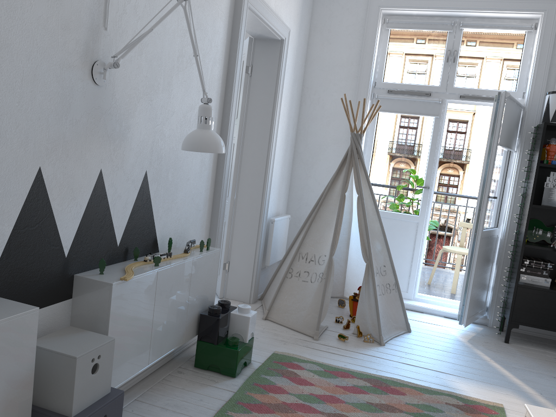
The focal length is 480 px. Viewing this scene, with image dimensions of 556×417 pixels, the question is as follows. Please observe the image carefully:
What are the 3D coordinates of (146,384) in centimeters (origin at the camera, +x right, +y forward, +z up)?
(-64, 234, -84)

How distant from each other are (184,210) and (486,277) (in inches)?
106

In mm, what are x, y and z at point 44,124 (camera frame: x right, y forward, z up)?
(-778, 1602, 292)

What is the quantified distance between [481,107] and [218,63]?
24.6m

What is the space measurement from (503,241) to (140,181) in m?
3.10

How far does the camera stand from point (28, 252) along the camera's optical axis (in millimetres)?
1620

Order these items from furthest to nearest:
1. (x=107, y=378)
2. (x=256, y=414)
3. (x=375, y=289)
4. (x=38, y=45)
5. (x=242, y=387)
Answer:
(x=375, y=289), (x=242, y=387), (x=256, y=414), (x=107, y=378), (x=38, y=45)

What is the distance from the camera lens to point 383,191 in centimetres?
440

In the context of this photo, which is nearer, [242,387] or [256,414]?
[256,414]

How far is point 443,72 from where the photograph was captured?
4171 mm

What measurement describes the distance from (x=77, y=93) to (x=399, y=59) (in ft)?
10.7

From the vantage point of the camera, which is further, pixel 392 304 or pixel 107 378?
pixel 392 304

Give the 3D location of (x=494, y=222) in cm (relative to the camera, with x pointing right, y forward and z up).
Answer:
(179, 397, -8)

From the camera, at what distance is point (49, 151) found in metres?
1.64

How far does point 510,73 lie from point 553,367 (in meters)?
2.34

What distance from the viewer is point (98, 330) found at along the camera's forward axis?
1838mm

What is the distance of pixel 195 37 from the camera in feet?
6.78

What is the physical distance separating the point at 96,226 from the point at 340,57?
306 centimetres

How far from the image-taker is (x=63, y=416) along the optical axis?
1.56m

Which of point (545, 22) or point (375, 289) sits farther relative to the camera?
point (545, 22)

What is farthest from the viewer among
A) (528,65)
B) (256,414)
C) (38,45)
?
(528,65)

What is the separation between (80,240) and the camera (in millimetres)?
1856

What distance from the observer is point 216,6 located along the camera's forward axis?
8.60 ft
